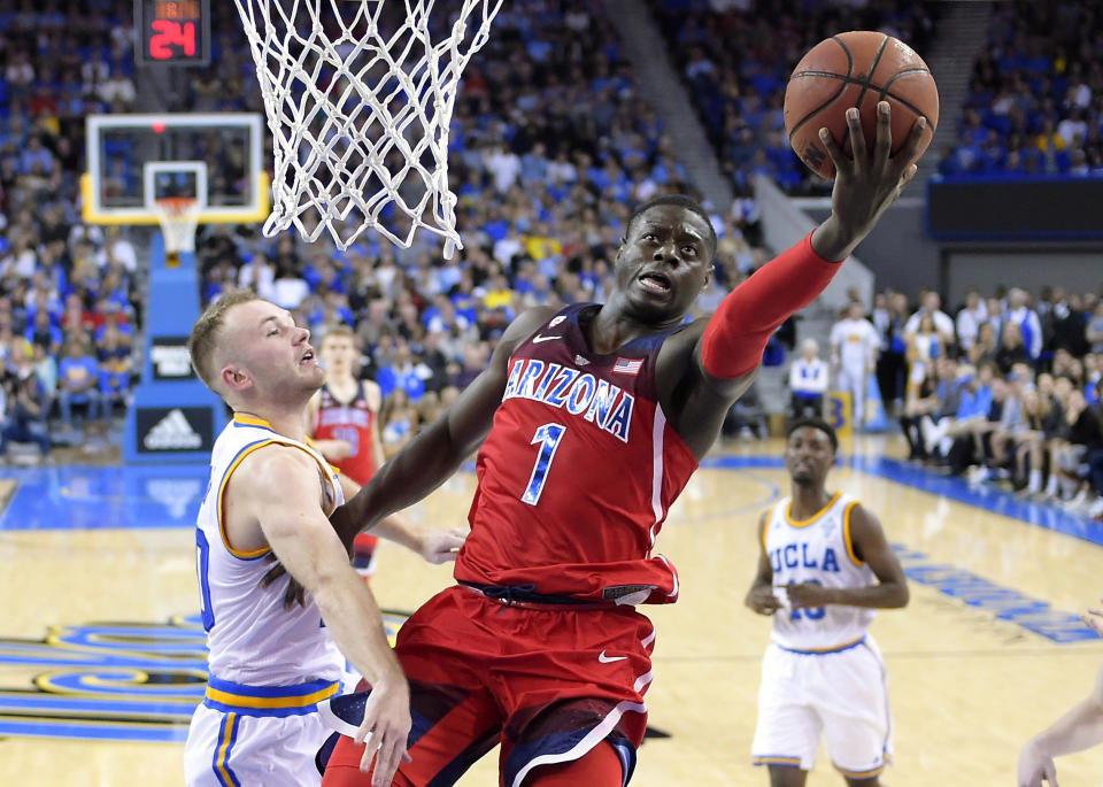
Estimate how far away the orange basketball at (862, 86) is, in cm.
267.0
